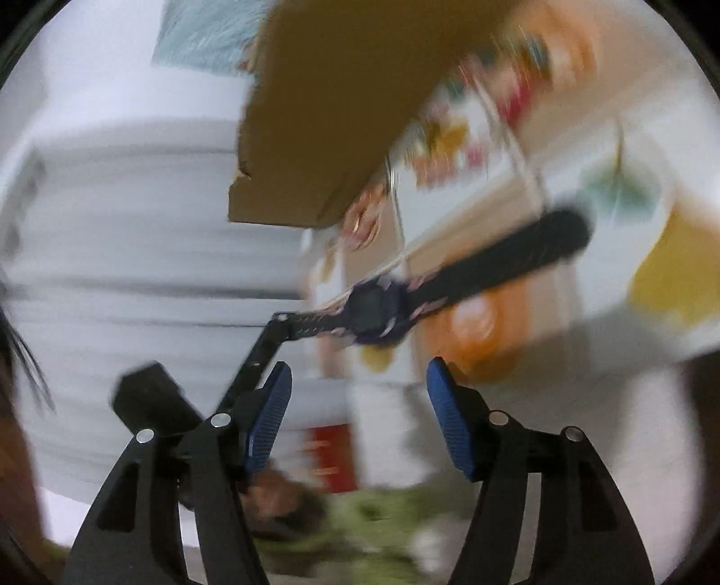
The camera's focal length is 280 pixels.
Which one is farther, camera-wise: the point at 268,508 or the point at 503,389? the point at 268,508
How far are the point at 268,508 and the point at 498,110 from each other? 12.2 in
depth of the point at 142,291 41.4 in
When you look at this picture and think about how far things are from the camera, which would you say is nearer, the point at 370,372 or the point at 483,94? the point at 483,94
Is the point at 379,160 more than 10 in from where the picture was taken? no
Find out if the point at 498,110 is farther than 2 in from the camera yes
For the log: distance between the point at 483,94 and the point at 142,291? 57.6 in
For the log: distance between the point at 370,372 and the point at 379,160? 6.4 in
